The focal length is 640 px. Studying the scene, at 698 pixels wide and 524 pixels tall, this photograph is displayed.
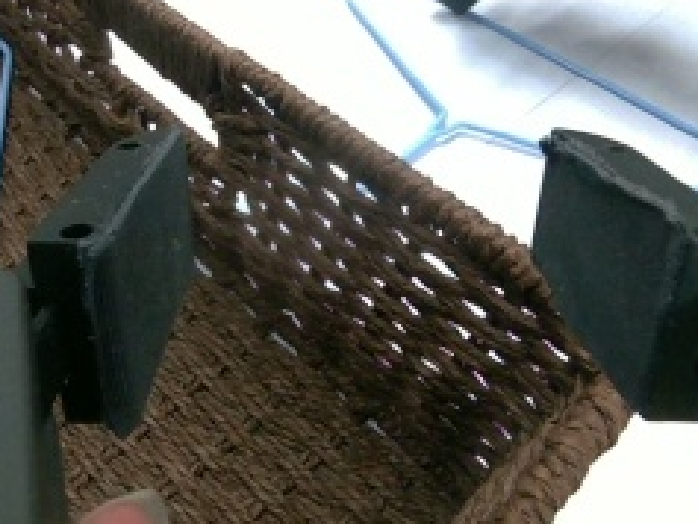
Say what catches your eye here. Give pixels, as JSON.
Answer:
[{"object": "hanger", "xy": [584, 72]}]

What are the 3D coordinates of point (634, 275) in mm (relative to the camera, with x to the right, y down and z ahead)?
(39, 2, 89)

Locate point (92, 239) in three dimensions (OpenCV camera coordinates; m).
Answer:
(-0.031, -0.003, 0.076)

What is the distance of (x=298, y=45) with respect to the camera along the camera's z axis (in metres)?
0.386

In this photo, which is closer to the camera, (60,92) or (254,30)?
(60,92)

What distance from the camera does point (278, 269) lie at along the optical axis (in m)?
0.232

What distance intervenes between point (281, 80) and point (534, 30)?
29.0 cm

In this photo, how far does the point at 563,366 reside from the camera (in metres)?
0.158

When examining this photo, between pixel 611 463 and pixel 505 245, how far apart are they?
0.138 metres

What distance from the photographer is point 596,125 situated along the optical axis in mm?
370

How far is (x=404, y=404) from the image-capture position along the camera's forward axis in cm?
22.6

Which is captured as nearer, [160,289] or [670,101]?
[160,289]

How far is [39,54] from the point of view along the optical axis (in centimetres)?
30.2

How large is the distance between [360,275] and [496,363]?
4.9cm

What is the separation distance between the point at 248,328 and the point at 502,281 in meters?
0.132

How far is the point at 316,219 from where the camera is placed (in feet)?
0.674

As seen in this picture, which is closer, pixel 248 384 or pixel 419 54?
pixel 248 384

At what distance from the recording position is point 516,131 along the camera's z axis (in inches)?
14.14
